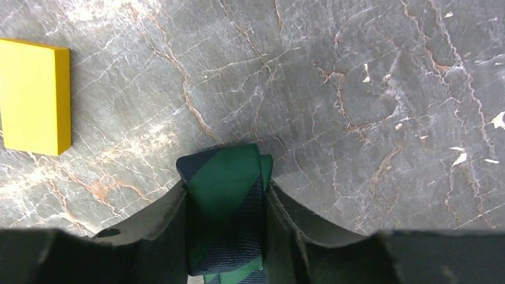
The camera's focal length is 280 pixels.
- Cropping steadily from the right border, which object starts losing pixels first: the yellow block at [32, 63] or the dark green-and-navy plaid fabric necktie?
= the dark green-and-navy plaid fabric necktie
- Would it be wrong to deny that the dark green-and-navy plaid fabric necktie is to the right of the yellow block at [32, 63], from the camera's perspective?
= yes
- If you rotated this photo by 180 degrees, would the dark green-and-navy plaid fabric necktie be the lower of the two, compared with the yellow block at [32, 63]?
= no
